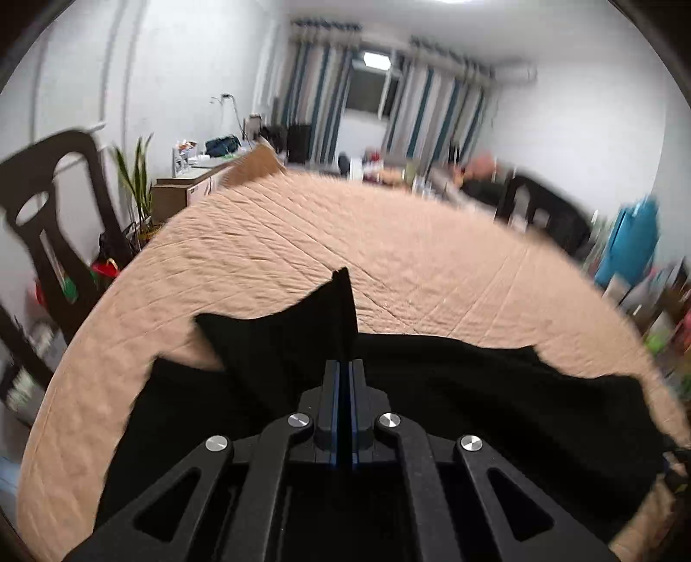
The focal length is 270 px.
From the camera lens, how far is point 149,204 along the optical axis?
123.7 cm

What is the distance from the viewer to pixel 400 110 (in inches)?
130.13

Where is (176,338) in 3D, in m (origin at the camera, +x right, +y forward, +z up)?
(-0.132, 0.182, -0.034)

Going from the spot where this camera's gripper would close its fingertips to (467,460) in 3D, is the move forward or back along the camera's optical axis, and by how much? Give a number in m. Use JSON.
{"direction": "back", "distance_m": 0.075}

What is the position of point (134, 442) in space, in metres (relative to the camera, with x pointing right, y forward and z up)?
(-0.120, 0.102, -0.084)

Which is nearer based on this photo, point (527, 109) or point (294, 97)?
point (527, 109)

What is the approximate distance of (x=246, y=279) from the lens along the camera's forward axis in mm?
253

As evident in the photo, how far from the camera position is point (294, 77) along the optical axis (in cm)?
300.6

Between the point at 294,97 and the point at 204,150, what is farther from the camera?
the point at 294,97

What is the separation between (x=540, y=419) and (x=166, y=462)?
0.833ft

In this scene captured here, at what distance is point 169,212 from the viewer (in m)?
1.39

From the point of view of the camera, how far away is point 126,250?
46.2cm

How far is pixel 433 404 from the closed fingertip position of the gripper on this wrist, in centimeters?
8.6

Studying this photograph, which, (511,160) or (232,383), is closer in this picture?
(232,383)

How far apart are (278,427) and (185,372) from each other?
11.5 cm

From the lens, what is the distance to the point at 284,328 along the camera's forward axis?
193 millimetres

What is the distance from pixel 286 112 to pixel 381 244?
13.776 ft

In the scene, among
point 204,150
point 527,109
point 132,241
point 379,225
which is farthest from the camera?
point 527,109

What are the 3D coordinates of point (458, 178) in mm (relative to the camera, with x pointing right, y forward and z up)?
(1405, 2757, 1420)

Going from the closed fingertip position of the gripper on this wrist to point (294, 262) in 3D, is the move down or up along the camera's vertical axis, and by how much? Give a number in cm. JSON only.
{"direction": "up", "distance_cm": 7.3}

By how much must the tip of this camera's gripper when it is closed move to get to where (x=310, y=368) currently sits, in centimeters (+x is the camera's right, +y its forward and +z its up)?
(-2.0, 3.4, -1.1)

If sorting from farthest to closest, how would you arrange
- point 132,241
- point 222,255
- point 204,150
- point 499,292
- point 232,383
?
point 204,150 → point 132,241 → point 499,292 → point 222,255 → point 232,383

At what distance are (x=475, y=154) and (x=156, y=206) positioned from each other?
425.5 centimetres

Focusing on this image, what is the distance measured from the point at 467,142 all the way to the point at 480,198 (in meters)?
2.24

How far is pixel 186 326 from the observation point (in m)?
0.19

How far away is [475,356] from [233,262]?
0.26 m

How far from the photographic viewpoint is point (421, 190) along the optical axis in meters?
1.70
